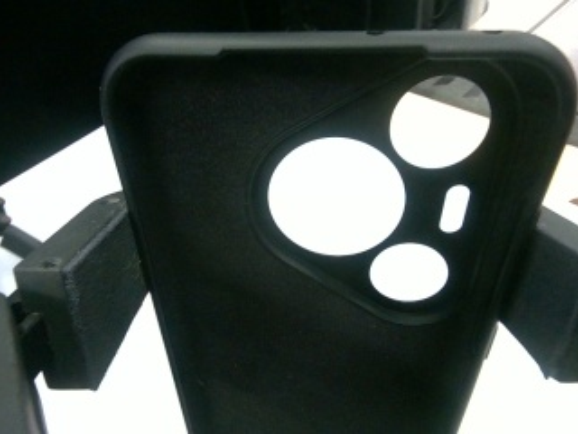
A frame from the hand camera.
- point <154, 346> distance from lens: 0.32 metres
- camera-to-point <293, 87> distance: 0.07 metres
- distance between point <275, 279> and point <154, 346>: 0.28 metres
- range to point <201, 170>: 0.07 metres
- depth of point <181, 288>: 0.09 metres
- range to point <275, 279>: 0.08 metres
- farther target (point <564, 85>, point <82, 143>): point <82, 143>
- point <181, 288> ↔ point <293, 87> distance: 0.05 metres
